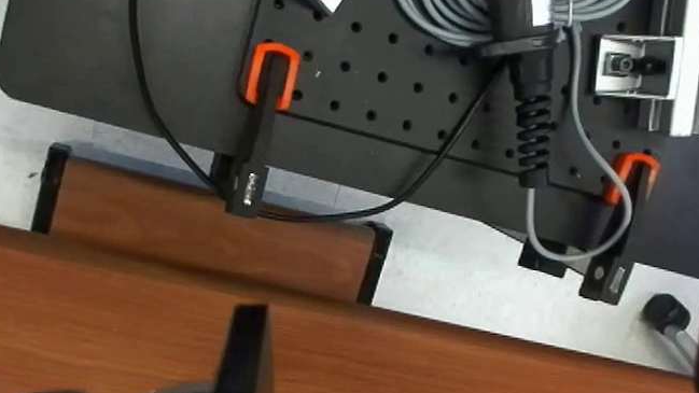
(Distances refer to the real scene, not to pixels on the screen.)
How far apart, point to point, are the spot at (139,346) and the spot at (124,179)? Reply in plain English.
Measured point to point, the spot at (139,346) and the spot at (124,179) are 77.6 cm apart.
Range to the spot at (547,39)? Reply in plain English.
In camera coordinates, the spot at (547,39) has a depth of 49.8 cm.
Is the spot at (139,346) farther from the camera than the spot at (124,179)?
No.
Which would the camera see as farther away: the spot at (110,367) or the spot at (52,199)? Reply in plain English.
Of the spot at (110,367) and the spot at (52,199), the one farther from the camera is the spot at (52,199).
